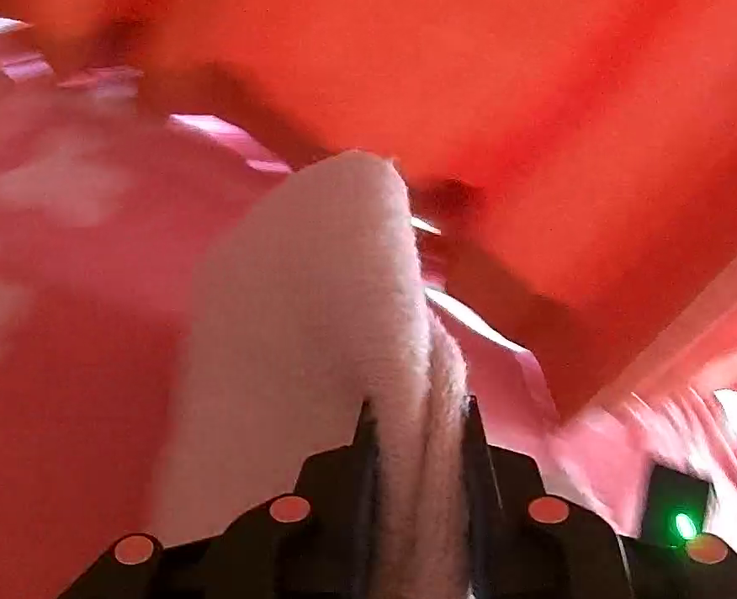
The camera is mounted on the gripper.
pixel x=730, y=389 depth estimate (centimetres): 78.7
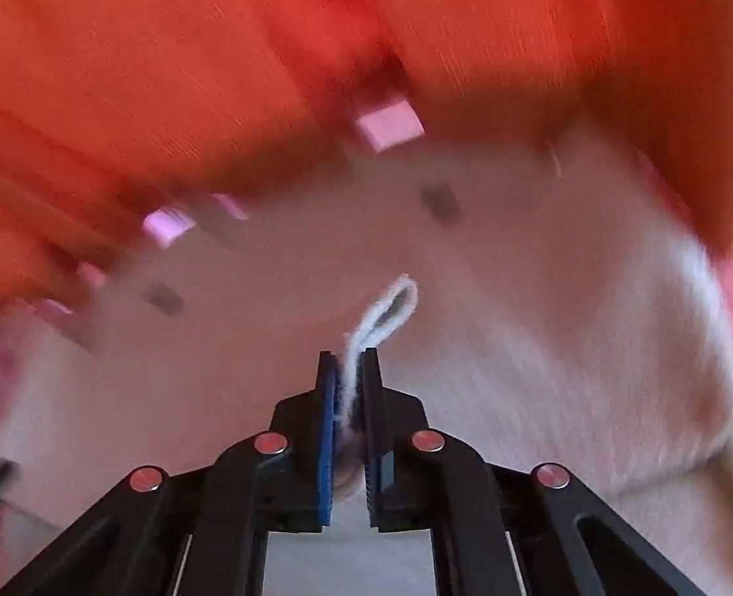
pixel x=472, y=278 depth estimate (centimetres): 19.7
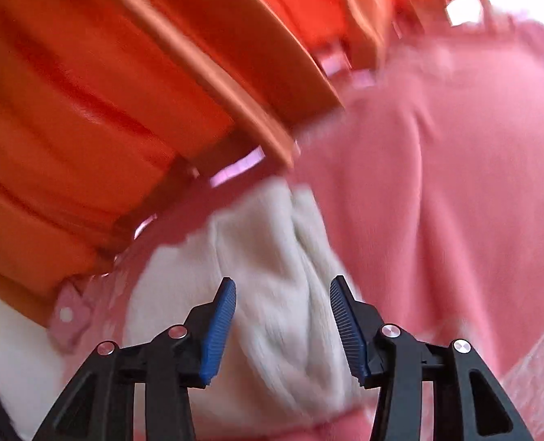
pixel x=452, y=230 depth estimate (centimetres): 20.1
